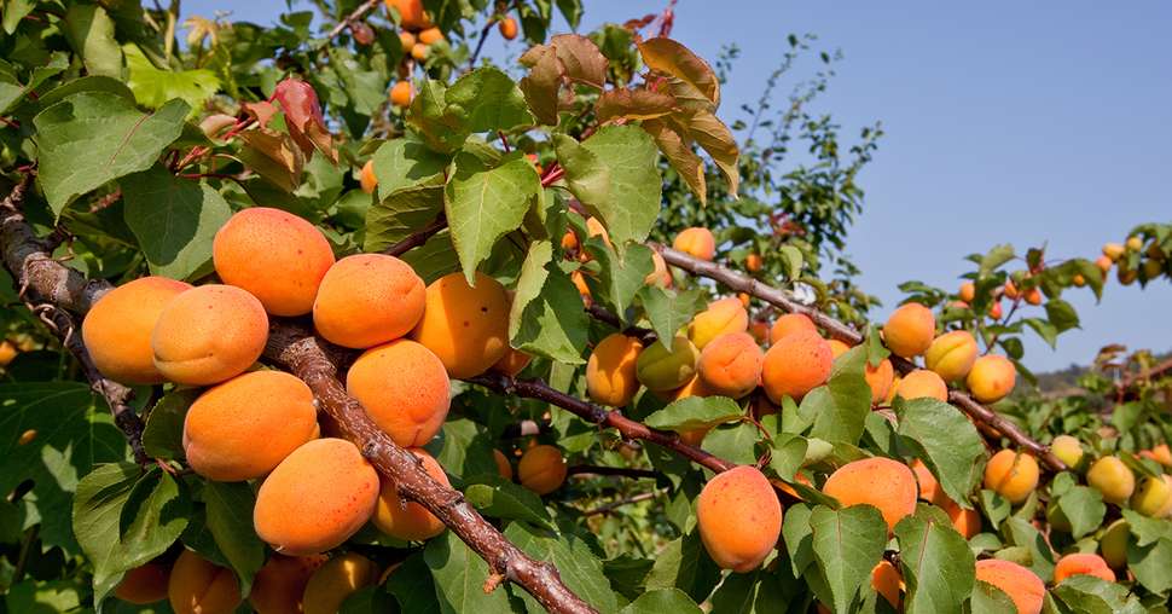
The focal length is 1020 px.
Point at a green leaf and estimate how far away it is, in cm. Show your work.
Position in the image: (98, 143)
Opposite edges: (39, 164), (187, 109)
Size in the image = √((187 - 39)² + (164 - 109)²) = 158 px
Physical size ≈ 6.5 cm
Depth = focal length · physical size / size in the image = 1020 · 6.5 / 158 = 42.0 cm
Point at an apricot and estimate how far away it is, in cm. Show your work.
Position in the image: (248, 426)
Opposite edges: (186, 455), (312, 394)
Size in the image = √((312 - 186)² + (455 - 394)²) = 140 px
Physical size ≈ 4.9 cm
Depth = focal length · physical size / size in the image = 1020 · 4.9 / 140 = 35.7 cm
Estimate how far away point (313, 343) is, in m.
0.390
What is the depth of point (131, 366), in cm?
37.6
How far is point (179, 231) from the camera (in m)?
0.428
